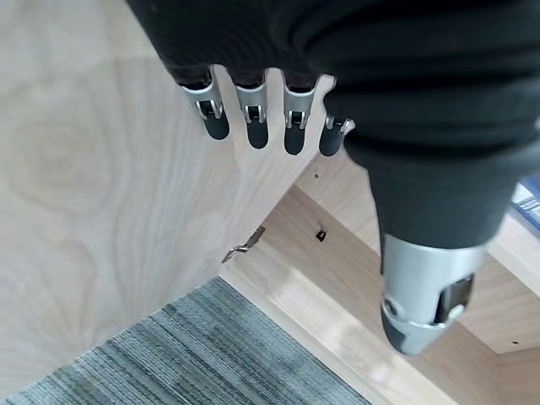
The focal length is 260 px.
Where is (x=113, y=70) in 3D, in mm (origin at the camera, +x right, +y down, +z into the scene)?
(-61, -55, 99)

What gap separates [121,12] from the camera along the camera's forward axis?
0.085 metres

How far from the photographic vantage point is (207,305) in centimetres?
52.7

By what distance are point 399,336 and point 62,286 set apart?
241 millimetres

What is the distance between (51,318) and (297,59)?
30.4 centimetres

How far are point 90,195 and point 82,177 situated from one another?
0.054 feet

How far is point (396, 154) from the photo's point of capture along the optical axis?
6.3cm

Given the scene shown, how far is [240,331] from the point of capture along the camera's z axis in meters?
0.529

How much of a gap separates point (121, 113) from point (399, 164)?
11.6 centimetres

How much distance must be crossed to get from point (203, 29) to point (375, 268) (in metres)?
0.735

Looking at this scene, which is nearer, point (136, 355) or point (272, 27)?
point (272, 27)

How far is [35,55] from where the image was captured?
80mm

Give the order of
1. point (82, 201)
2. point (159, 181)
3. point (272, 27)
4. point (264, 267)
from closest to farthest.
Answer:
point (272, 27)
point (82, 201)
point (159, 181)
point (264, 267)

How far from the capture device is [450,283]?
0.075m

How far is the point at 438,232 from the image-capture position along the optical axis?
0.069 m

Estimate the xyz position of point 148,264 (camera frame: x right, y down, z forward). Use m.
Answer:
(-0.134, 0.049, 0.277)

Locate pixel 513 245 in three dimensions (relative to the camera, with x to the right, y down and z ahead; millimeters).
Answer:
(267, 31, 294)

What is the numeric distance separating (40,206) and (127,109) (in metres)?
0.069

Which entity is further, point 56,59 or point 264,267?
point 264,267

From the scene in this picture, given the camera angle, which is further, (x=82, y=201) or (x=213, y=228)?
(x=213, y=228)

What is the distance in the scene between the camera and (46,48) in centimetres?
8.1

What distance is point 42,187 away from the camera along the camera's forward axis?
0.123 meters

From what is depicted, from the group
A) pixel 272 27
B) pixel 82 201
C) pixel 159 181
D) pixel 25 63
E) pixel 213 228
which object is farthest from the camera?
pixel 213 228
